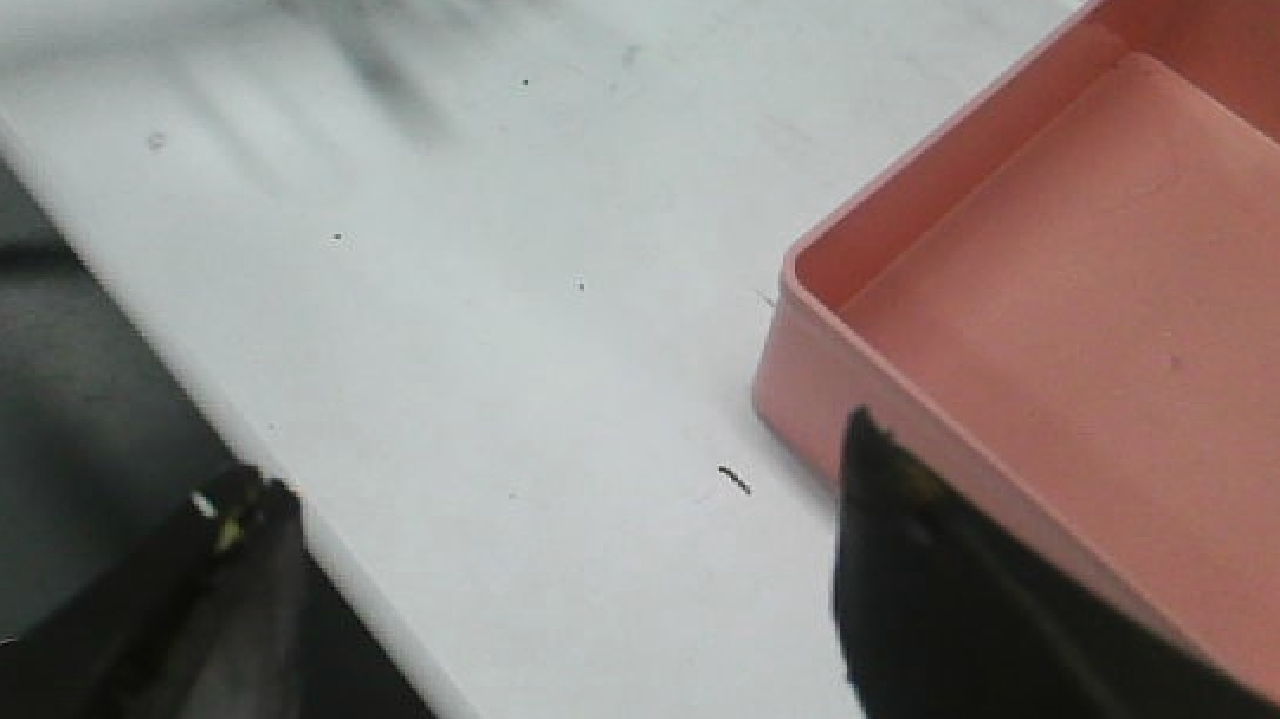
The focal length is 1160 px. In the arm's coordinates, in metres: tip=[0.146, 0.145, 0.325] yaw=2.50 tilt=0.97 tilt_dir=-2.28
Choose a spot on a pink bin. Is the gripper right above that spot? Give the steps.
Pink bin: pixel (1058, 299)
Going straight down, the gripper lands: below the picture
Gap right in the picture ≈ 0.240 m
Gap up in the picture ≈ 0.215 m
Picture right, in the arm's axes = (cos(yaw), sin(yaw)) = (cos(2.50), sin(2.50)) = (-0.801, 0.598)
Picture up, in the arm's axes = (-sin(yaw), cos(yaw)) = (-0.598, -0.801)
Move = gap right × picture right + gap up × picture up = 0.240 × (-0.801, 0.598) + 0.215 × (-0.598, -0.801) = (-0.321, -0.029) m
New position = tip + move = (0.146, 0.145) + (-0.321, -0.029) = (-0.175, 0.116) m
Length of the move = √((-0.321)² + (-0.029)²) = 0.322 m
Lined up (within 0.02 m)? 0.322 ≥ 0.02, so no
